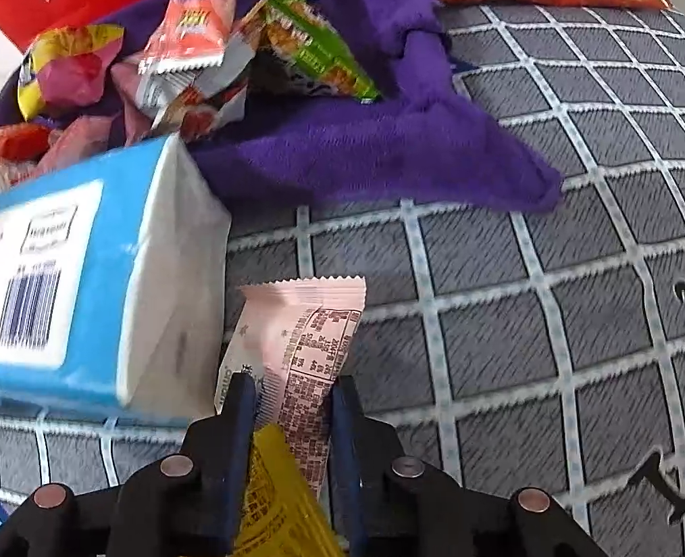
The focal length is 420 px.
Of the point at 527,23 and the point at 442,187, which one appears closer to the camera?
the point at 442,187

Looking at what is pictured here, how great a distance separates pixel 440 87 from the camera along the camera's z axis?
0.14 m

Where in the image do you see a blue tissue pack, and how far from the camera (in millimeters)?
(62,281), 103 millimeters

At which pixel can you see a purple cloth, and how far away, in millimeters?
[352,146], 140 millimeters

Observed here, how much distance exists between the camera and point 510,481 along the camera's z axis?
0.11 metres

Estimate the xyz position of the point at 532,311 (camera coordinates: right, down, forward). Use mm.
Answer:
(67, 11, 135)

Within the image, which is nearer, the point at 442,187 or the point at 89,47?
the point at 442,187

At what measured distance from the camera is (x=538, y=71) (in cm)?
18.2

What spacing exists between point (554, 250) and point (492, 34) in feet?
0.46

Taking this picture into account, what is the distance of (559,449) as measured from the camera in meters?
0.11

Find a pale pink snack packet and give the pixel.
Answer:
(311, 328)

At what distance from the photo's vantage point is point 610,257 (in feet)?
0.44

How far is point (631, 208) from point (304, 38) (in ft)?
0.51

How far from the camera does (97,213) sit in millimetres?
112

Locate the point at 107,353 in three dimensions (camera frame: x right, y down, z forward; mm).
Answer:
(-60, 20, 93)

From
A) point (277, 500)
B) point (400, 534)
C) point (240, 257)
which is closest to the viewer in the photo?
point (400, 534)

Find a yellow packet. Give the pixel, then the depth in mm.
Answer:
(271,551), 92 mm

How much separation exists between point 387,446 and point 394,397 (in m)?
0.04

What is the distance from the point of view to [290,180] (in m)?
0.15

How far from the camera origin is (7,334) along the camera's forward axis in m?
0.10

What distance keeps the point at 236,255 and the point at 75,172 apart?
73 mm
